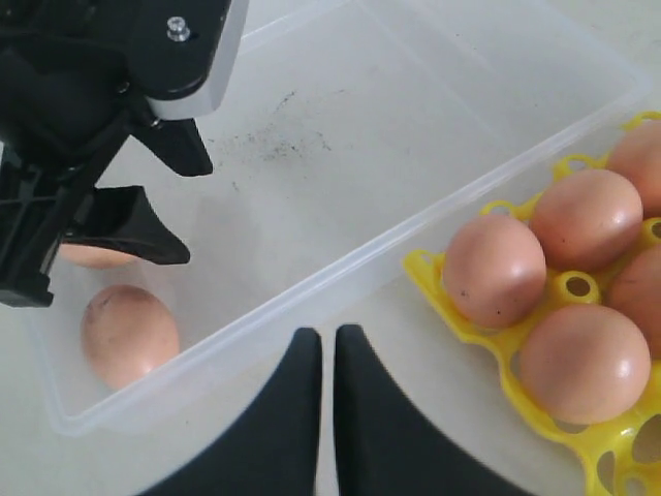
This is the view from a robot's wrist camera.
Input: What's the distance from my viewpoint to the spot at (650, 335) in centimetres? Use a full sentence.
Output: The camera's distance to the spot at (650, 335) comes out to 19.9 cm.
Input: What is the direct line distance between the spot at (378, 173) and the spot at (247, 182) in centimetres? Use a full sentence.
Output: The Euclidean distance from the spot at (378, 173) to the spot at (247, 182) measures 8.7 cm.
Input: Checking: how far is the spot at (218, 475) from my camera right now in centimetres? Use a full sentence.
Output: The z-distance from the camera to the spot at (218, 475) is 6.4 cm.
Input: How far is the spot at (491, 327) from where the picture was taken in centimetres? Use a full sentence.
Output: The camera sees the spot at (491, 327) at a depth of 22.7 cm.
